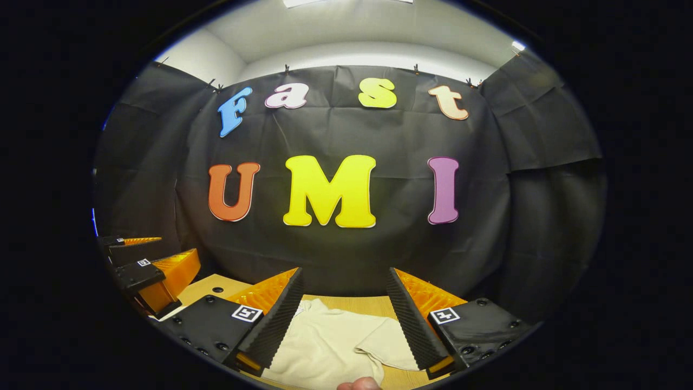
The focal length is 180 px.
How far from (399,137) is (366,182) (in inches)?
10.92

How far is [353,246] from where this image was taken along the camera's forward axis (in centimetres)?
63.8

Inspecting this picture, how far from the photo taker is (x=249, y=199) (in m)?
0.676

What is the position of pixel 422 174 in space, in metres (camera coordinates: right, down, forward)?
(0.304, -0.114, 0.651)

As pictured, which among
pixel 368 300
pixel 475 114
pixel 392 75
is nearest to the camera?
pixel 368 300

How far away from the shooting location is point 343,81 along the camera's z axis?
0.721 metres

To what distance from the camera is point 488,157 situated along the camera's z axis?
628 mm

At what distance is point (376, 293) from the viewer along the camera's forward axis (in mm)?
625

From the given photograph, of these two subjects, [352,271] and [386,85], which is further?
[386,85]

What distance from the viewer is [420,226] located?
632mm

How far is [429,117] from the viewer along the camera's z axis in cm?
68.2

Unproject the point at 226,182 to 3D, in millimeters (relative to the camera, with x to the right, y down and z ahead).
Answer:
(-580, -91, 685)

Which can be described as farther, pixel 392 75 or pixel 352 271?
pixel 392 75

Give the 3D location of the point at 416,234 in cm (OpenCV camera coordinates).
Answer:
(27.4, 15.7, 63.1)

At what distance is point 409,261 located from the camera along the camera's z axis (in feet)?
2.055

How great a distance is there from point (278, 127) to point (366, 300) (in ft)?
3.045

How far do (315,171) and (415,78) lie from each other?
85.6cm

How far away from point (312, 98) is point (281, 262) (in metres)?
0.873

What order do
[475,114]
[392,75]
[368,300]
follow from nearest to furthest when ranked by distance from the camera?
1. [368,300]
2. [475,114]
3. [392,75]

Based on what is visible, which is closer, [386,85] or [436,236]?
[436,236]

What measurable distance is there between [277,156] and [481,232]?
99.4 cm

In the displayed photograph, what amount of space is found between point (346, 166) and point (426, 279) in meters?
0.640

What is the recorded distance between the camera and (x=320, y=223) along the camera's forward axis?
2.134 ft
